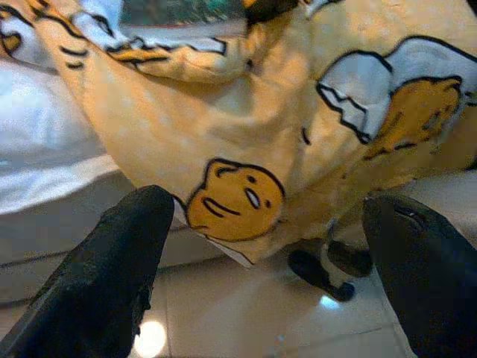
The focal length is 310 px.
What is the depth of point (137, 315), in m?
0.073
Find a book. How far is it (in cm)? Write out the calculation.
Pixel: (166, 19)
Edge pixels: (120, 19), (246, 19)
Size in the image = 246 - 120 = 126 px
True size ≈ 13.7 cm
Distance = focal length × true size / size in the image = 310 × 13.7 / 126 = 33.7 cm
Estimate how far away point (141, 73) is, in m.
0.307
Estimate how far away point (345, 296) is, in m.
0.788
